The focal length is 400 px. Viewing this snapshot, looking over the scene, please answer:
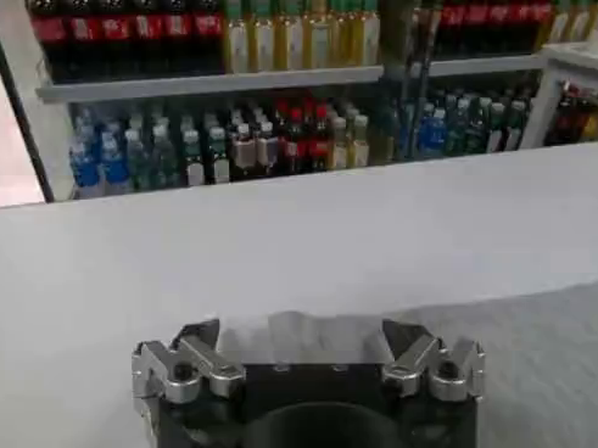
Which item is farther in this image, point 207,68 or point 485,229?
point 207,68

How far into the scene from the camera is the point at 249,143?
1.13 meters

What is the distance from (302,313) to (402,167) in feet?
0.76

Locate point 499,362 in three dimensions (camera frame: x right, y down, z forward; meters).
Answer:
(0.106, 0.073, 0.215)

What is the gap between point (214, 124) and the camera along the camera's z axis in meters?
1.16

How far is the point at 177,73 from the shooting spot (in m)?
0.99

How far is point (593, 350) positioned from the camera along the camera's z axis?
224 mm

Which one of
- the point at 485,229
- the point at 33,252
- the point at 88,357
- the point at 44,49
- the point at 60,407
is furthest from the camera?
the point at 44,49

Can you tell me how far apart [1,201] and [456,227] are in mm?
1914

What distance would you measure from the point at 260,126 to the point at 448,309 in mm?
984

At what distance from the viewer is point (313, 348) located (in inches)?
8.57

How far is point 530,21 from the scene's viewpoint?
1.22 metres

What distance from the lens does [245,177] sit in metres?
1.19

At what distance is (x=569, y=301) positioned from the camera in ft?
0.84

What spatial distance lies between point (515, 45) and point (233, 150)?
0.92m

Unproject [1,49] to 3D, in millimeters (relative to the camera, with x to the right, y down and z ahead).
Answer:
(-604, -355, 784)

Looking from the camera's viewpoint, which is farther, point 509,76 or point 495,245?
point 509,76

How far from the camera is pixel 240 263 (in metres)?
0.28

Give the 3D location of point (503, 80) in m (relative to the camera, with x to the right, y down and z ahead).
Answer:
(0.717, -0.503, 1.450)

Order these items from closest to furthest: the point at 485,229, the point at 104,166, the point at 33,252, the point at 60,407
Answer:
the point at 60,407 → the point at 33,252 → the point at 485,229 → the point at 104,166

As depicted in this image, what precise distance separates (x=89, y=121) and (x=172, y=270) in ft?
3.58

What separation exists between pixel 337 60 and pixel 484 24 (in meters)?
0.45

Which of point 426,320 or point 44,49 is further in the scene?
point 44,49
